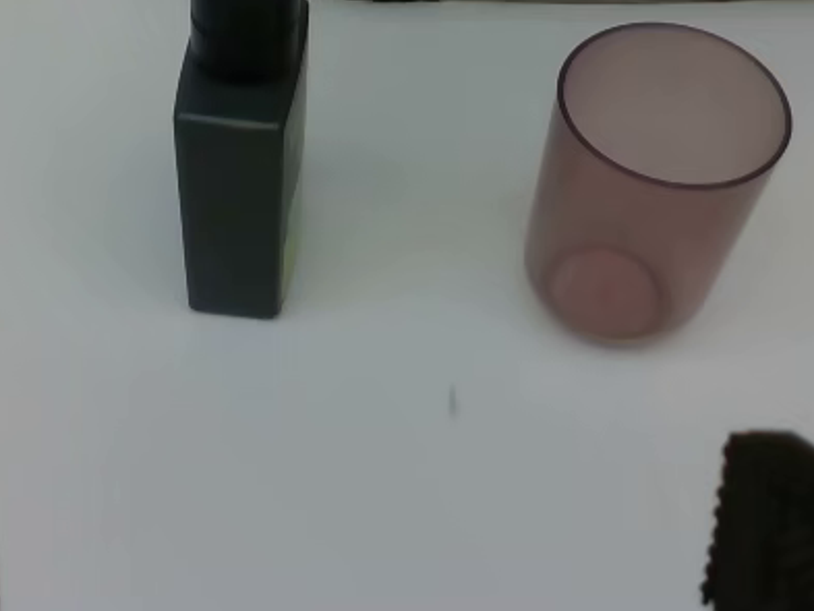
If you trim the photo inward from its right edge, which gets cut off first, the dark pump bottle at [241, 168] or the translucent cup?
the translucent cup
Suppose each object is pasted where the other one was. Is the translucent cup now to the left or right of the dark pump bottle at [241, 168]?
left
